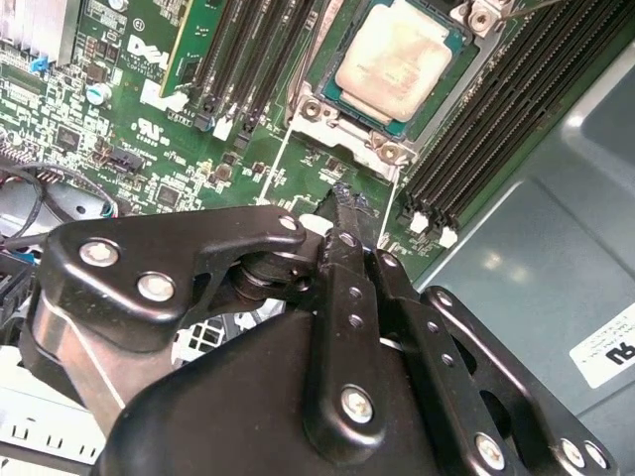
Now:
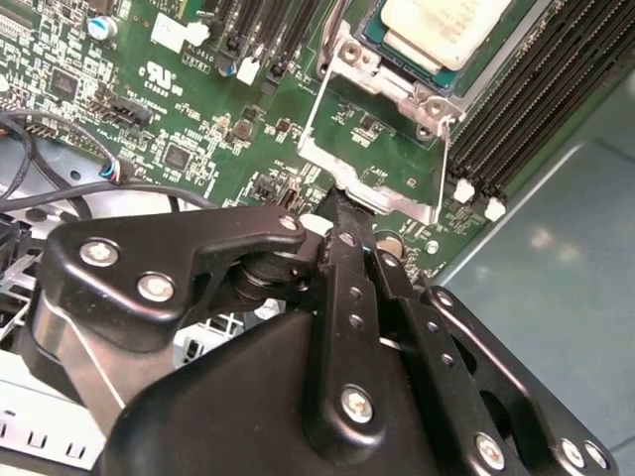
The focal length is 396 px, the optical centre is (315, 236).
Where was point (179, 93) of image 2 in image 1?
[166, 143]
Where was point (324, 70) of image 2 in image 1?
[290, 122]
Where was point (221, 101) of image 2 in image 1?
[204, 149]
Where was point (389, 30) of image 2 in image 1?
[343, 90]
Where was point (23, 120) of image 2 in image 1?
[34, 169]
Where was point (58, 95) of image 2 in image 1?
[63, 147]
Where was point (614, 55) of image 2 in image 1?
[544, 105]
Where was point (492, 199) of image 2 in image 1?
[445, 229]
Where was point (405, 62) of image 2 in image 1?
[360, 115]
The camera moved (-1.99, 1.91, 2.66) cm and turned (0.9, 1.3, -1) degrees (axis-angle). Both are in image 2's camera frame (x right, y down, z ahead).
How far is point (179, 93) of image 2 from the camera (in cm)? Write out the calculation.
In image 1: (166, 143)
Lens distortion: small
Corrected for the turn = (166, 143) rotated by (-0.9, -1.3, 1) degrees = (158, 146)
Disparity in y = 146 - 93 = 53 px
Pixels from centre = 146 - 236 = -90 px
Depth = (focal length · move down - pixels from centre · move ahead) / disparity = (396 · 1.91 - (-90) · 2.66) / 53 = (756.36 - (-239.4)) / 53 = 995.76 / 53 = 18.8 cm
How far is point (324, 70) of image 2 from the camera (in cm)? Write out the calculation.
In image 1: (290, 122)
Lens distortion: small
Corrected for the turn = (290, 122) rotated by (-0.9, -1.3, 1) degrees = (283, 128)
Disparity in y = 128 - 70 = 58 px
Pixels from centre = 128 - 236 = -108 px
Depth = (focal length · move down - pixels from centre · move ahead) / disparity = (396 · 1.91 - (-108) · 2.66) / 58 = (756.36 - (-287.28)) / 58 = 1043.64 / 58 = 18.0 cm
